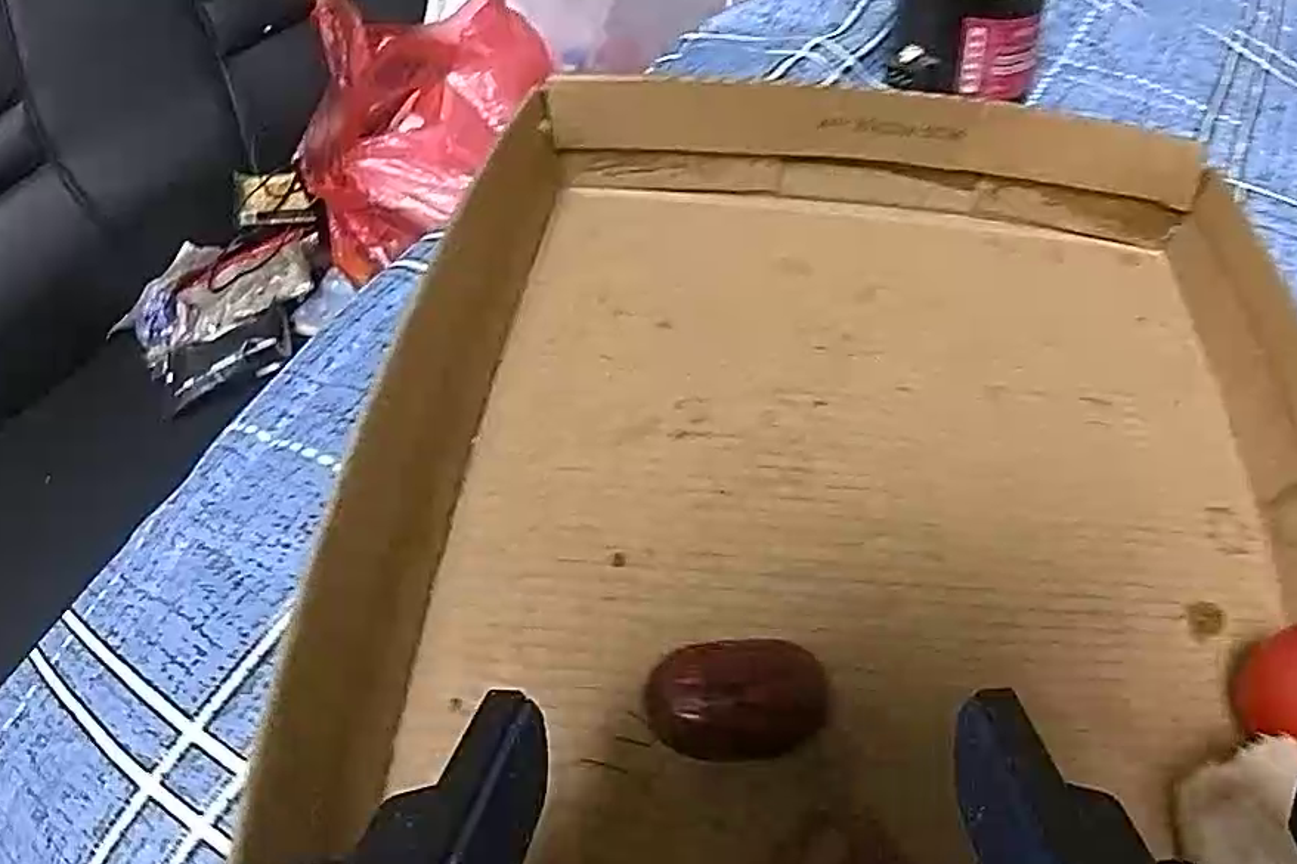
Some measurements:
The range from the camera to the red plastic bag located at (411, 115) is 63.0 cm.
The range from the camera to the blue checked printed cloth located at (92, 787) is 14.5 cm.
The range from the camera to the shallow brown cardboard tray located at (944, 395) is 21.9 cm.
The range from the camera to the wrinkled dark-red date located at (723, 694) is 14.9 cm.
The range from the camera to the pink label located at (994, 48) is 29.4 cm.
